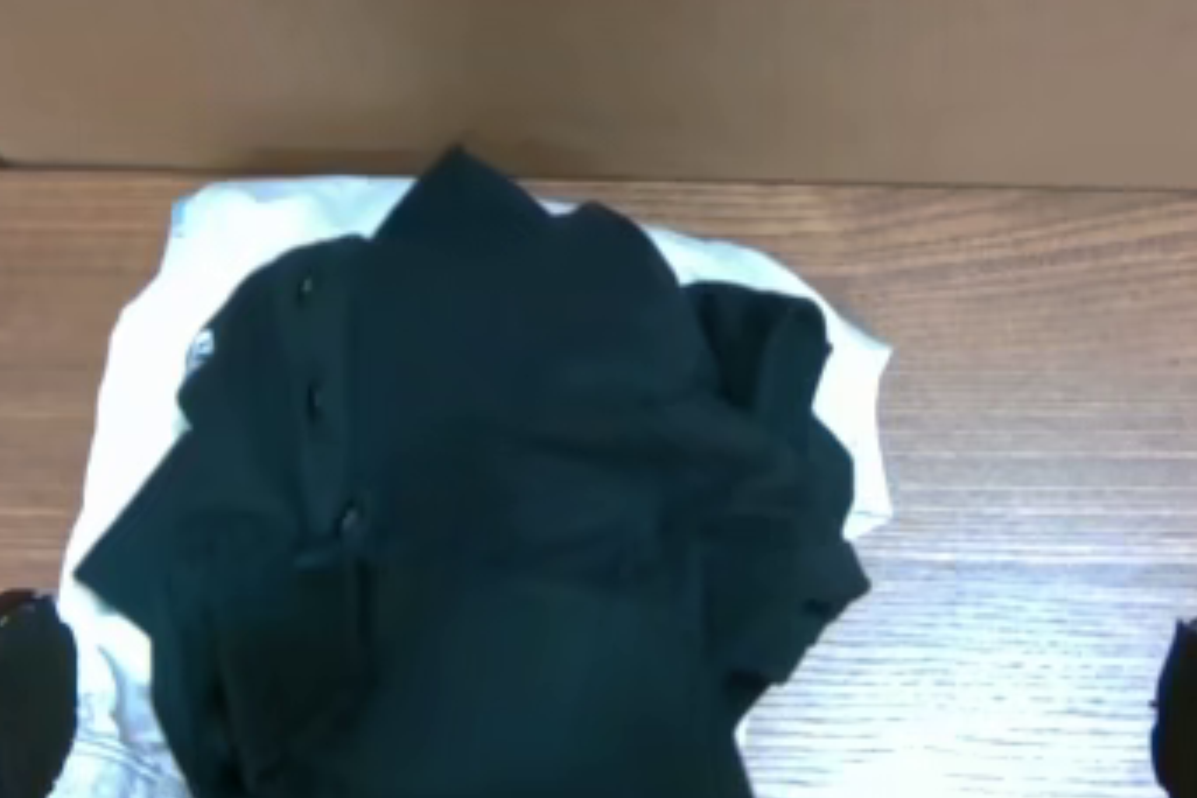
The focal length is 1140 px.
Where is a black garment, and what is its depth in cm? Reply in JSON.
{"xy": [474, 561], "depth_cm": 31.3}
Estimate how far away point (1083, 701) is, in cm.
42.1
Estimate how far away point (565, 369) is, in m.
0.344
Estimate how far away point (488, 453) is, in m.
0.326
